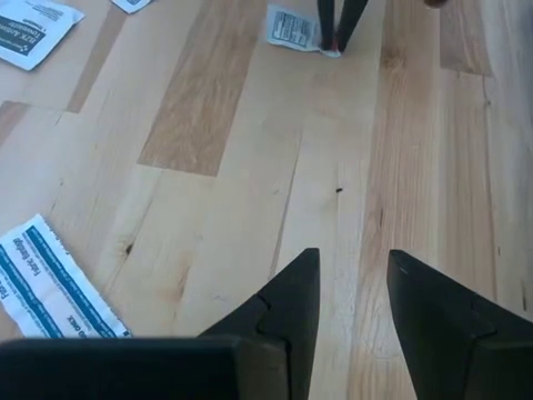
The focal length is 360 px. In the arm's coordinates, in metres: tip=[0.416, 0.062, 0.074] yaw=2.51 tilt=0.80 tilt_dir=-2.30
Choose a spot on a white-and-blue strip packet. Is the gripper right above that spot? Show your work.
White-and-blue strip packet: at (57, 307)
Where the gripper would land: (325, 306)
Gap right in the image: about -0.128 m
Gap up in the image: about -0.002 m
Image right, in the arm's axes = (cos(yaw), sin(yaw)) = (cos(2.51), sin(2.51)) = (-0.807, 0.590)
Image up, in the arm's axes = (-sin(yaw), cos(yaw)) = (-0.590, -0.807)
Move = gap right * image right + gap up * image up = -0.128 * (-0.807, 0.590) + (-0.002) * (-0.590, -0.807) = (0.104, -0.074) m
Goal = tip + move = (0.416, 0.062) + (0.104, -0.074) = (0.520, -0.012) m
Distance to move = sqrt(0.104^2 + (-0.074)^2) = 0.128 m
Lined up (within 0.02 m)? 0.128 >= 0.02, so no
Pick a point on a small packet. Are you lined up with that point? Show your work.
Small packet: at (17, 33)
Where the gripper would land: (325, 306)
Gap right in the image: about -0.198 m
Gap up in the image: about 0.165 m
Image right, in the arm's axes = (cos(yaw), sin(yaw)) = (cos(2.51), sin(2.51)) = (-0.807, 0.590)
Image up, in the arm's axes = (-sin(yaw), cos(yaw)) = (-0.590, -0.807)
Move = gap right * image right + gap up * image up = -0.198 * (-0.807, 0.590) + 0.165 * (-0.590, -0.807) = (0.062, -0.250) m
Goal = tip + move = (0.416, 0.062) + (0.062, -0.250) = (0.478, -0.188) m
Distance to move = sqrt(0.062^2 + (-0.250)^2) = 0.258 m
Lined up (within 0.02 m)? 0.258 >= 0.02, so no
